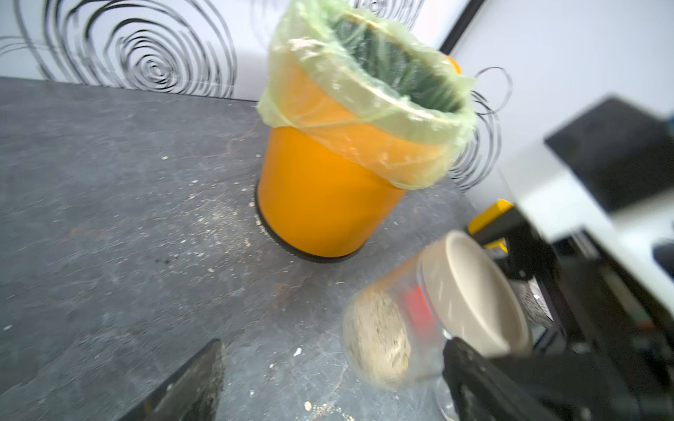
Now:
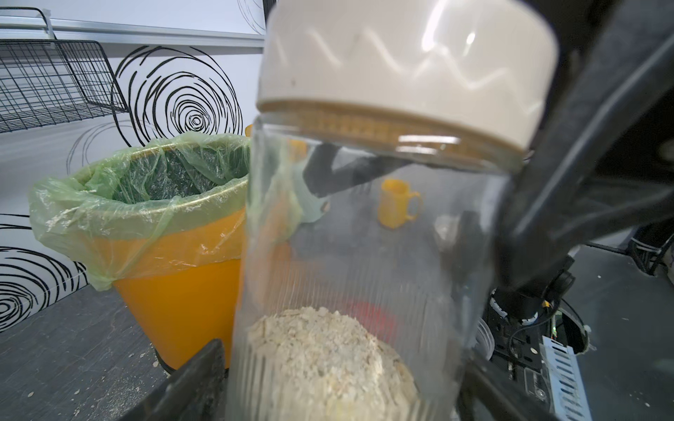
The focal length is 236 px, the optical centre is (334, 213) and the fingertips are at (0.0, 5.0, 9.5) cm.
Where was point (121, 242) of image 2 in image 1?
[333, 103]
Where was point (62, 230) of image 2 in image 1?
[301, 57]
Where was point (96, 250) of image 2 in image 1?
[303, 93]
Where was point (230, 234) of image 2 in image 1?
[413, 162]
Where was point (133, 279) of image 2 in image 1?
[307, 137]
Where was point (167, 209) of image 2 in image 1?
[396, 105]
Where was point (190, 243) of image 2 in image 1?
[380, 146]
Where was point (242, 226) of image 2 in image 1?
[428, 162]
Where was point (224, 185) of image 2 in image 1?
[441, 114]
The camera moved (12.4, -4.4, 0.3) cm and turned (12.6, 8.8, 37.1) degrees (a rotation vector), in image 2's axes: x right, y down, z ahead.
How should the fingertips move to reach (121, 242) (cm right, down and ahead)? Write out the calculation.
Same point in image 1: (333, 103)
Lens distortion: small
Corrected for the turn = (333, 103) rotated by (-12.6, -8.8, -37.1) degrees = (252, 188)
Disparity in x = 252 − 121 = 131 px
Pixels from centre = 252 − 334 = -82 px
Depth = (focal length × move right − pixels from centre × move ahead) ÷ disparity = (236 × 12.4 − (-82) × 0.3) ÷ 131 = (2926.4 − (-24.6)) ÷ 131 = 2951 ÷ 131 = 22.5 cm
Right of the camera = (x − centre x) × depth ÷ focal length = (121 − 334) × 22.5 ÷ 236 = -20.3 cm
Down from the camera = (y − centre y) × depth ÷ focal length = (242 − 213) × 22.5 ÷ 236 = 2.8 cm
From the fingertips = (right, down, depth) − fingertips = (-20.3, 2.8, 22.5) − (0.0, 5.0, 9.5) = (-20.3, -2.2, 13.0) cm
Between the fingers? no
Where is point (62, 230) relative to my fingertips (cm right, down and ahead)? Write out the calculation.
Same point in image 1: (301, 57)
Lens distortion: small
Corrected for the turn = (301, 57) rotated by (-12.6, -8.8, -37.1) degrees = (200, 172)
Disparity in x = 200 − 62 = 138 px
Pixels from centre = 200 − 334 = -134 px
Depth = (focal length × move right − pixels from centre × move ahead) ÷ disparity = (236 × 12.4 − (-134) × 0.3) ÷ 138 = (2926.4 − (-40.2)) ÷ 138 = 2966.6 ÷ 138 = 21.5 cm
Right of the camera = (x − centre x) × depth ÷ focal length = (62 − 334) × 21.5 ÷ 236 = -24.8 cm
Down from the camera = (y − centre y) × depth ÷ focal length = (230 − 213) × 21.5 ÷ 236 = 1.5 cm
From the fingertips = (right, down, depth) − fingertips = (-24.8, 1.5, 21.5) − (0.0, 5.0, 9.5) = (-24.8, -3.5, 12.0) cm
Between the fingers? no
